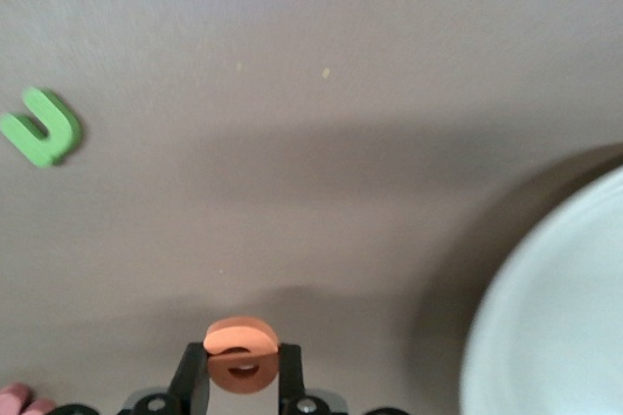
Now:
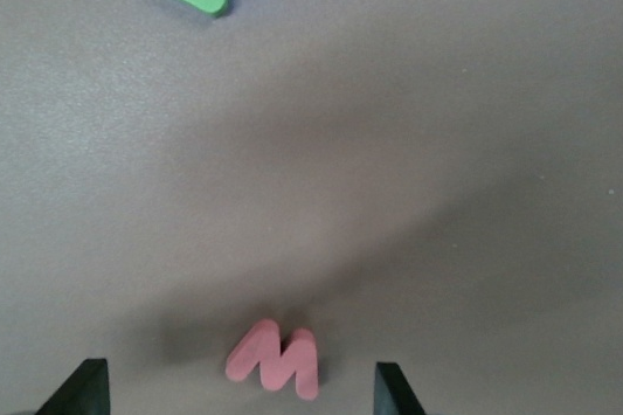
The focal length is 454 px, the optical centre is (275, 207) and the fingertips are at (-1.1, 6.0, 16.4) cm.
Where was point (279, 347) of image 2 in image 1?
[18, 411]
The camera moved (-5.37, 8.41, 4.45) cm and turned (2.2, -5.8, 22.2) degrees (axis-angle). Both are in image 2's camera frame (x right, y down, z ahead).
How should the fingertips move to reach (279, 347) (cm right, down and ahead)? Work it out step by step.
Same point in image 1: (18, 411)
Lens distortion: small
Without the rotation = (18, 411) rotated by (-2.2, 5.8, -22.2) degrees = (165, 495)
Disparity in y = 495 - 347 = 148 px
Pixels from centre = 495 - 207 = 288 px
Depth = (focal length × move down - pixels from centre × move ahead) / disparity = (454 × 8.41 - 288 × 4.45) / 148 = (3818.14 - 1281.6) / 148 = 2536.54 / 148 = 17.1 cm
Right of the camera = (x - centre x) × depth / focal length = (279 - 275) × 17.1 / 454 = 0.2 cm
Down from the camera = (y - centre y) × depth / focal length = (347 - 207) × 17.1 / 454 = 5.3 cm
From the fingertips = (right, down, depth) - fingertips = (0.2, 5.3, 17.1) - (-1.1, 6.0, 16.4) = (1.3, -0.7, 0.7) cm
Between the fingers? maybe
